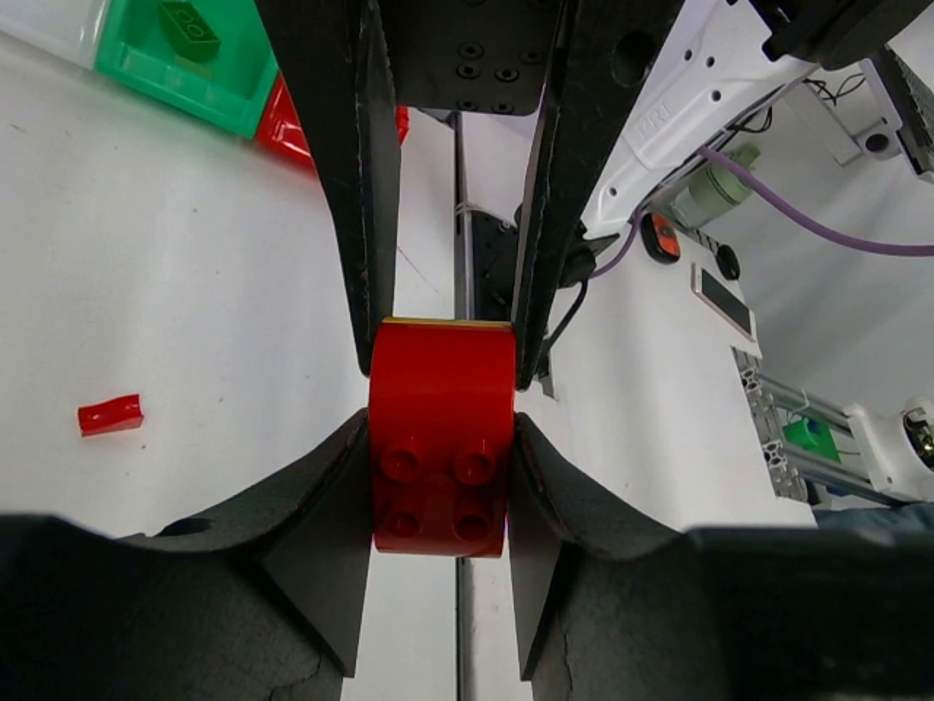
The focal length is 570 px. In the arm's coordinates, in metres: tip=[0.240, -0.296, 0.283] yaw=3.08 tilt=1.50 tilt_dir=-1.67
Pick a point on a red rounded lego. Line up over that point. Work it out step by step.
Red rounded lego: at (440, 438)
Where the gripper would land: (442, 421)
Offset right in the picture ≈ -0.010 m
Offset up in the picture ≈ -0.014 m
Picture right, in the arm's axes = (cos(yaw), sin(yaw)) = (cos(3.08), sin(3.08)) = (-0.998, 0.062)
Picture up, in the arm's axes = (-sin(yaw), cos(yaw)) = (-0.062, -0.998)
Move = offset right × picture right + offset up × picture up = -0.010 × (-0.998, 0.062) + (-0.014) × (-0.062, -0.998) = (0.011, 0.013) m
Goal = tip + move = (0.240, -0.296) + (0.011, 0.013) = (0.251, -0.283) m
Length of the move = √(0.011² + 0.013²) = 0.017 m
Already lined up (within 0.02 m)? 0.017 < 0.02, so yes
